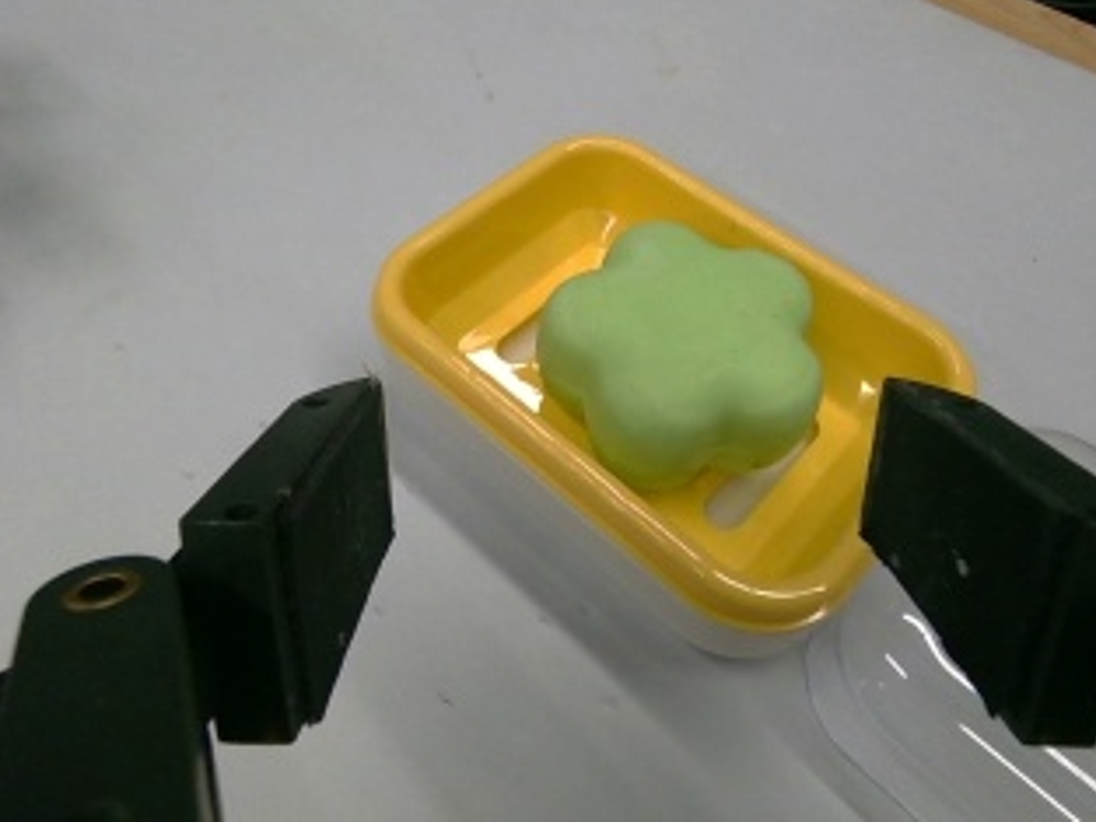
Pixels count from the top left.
Prompt: teleop here, will the green flower-shaped soap located at 681,362 fit between the pads at 100 mm open? (yes/no)
Response: Yes

